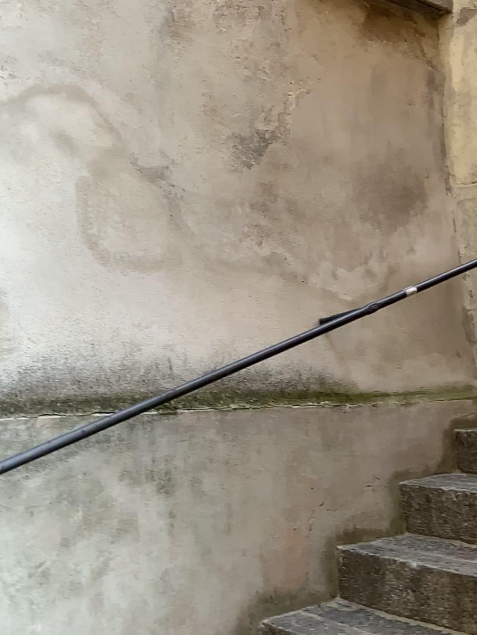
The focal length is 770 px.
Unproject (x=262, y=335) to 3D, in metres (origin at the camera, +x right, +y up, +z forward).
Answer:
(0.07, -0.06, 2.41)

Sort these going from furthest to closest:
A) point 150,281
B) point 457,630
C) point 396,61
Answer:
point 396,61
point 150,281
point 457,630

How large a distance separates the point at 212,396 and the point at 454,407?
1055mm

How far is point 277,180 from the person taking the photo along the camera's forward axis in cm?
262

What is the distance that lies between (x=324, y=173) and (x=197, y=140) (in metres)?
0.52

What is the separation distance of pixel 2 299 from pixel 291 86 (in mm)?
1345

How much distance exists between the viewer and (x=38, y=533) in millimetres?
1839

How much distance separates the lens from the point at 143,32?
2.39 metres

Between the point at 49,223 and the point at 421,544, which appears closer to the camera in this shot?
the point at 49,223

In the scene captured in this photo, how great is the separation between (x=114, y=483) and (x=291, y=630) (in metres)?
0.64

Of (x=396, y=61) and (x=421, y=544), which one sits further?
(x=396, y=61)

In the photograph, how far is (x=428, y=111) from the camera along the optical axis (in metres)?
3.12

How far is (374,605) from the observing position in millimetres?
2233

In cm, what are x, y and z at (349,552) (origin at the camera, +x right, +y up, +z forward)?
(33, -70, 231)

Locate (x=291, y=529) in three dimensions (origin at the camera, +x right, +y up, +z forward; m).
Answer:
(0.16, -0.64, 2.30)

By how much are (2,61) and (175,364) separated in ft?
3.15

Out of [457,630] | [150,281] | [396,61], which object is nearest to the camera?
[457,630]

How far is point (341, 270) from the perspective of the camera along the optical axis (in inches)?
106

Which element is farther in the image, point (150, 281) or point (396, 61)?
point (396, 61)

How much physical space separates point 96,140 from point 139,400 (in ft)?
2.52

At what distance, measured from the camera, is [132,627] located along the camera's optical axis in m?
1.94

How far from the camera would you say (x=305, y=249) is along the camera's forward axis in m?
2.62

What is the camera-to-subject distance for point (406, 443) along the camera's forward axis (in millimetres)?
2650
